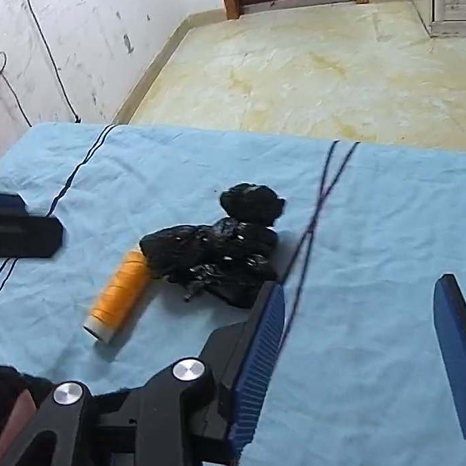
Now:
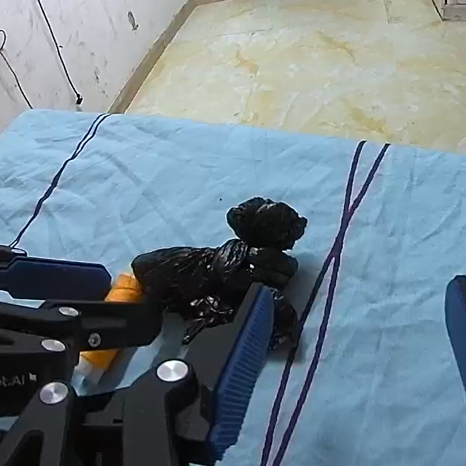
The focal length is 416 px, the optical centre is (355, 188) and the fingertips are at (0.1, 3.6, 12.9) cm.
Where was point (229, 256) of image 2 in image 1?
[222, 230]
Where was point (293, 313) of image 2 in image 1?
[274, 275]
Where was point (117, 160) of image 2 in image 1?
[124, 162]
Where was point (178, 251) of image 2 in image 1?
[179, 229]
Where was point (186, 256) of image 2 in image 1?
[186, 232]
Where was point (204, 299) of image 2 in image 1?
[202, 266]
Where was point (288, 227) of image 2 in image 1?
[270, 207]
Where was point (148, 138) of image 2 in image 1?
[151, 144]
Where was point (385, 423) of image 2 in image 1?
[350, 365]
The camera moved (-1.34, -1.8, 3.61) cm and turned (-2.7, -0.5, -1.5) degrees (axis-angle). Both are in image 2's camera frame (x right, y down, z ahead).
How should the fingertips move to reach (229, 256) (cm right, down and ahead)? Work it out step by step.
In image 1: (222, 230)
Lens distortion: small
Without the rotation = (222, 230) rotated by (2.7, 0.5, 1.5) degrees = (226, 207)
Parallax in y = 207 − 256 = -49 px
Pixels from centre = 207 − 188 = 19 px
Depth = (focal length × move down − pixels from centre × move ahead) / parallax = (416 × (-1.8) − 19 × 3.61) / (-49) = (-748.8 − 68.59) / (-49) = -817.39 / (-49) = 16.7 cm
Right of the camera ≈ -5.3 cm
Down from the camera ≈ 2.8 cm
From the fingertips = (right, down, depth) − fingertips = (-5.3, 2.8, 16.7) − (0.1, 3.6, 12.9) = (-5.4, -0.8, 3.8) cm
Between the fingers? no
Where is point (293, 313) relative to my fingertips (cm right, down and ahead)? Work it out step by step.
In image 1: (274, 275)
Lens distortion: small
Without the rotation = (274, 275) rotated by (2.7, 0.5, 1.5) degrees = (276, 253)
Parallax in y = 253 − 313 = -60 px
Pixels from centre = 253 − 188 = 65 px
Depth = (focal length × move down − pixels from centre × move ahead) / parallax = (416 × (-1.8) − 65 × 3.61) / (-60) = (-748.8 − 234.65) / (-60) = -983.45 / (-60) = 16.4 cm
Right of the camera ≈ -2.5 cm
Down from the camera ≈ 5.1 cm
From the fingertips = (right, down, depth) − fingertips = (-2.5, 5.1, 16.4) − (0.1, 3.6, 12.9) = (-2.6, 1.5, 3.5) cm
Between the fingers? no
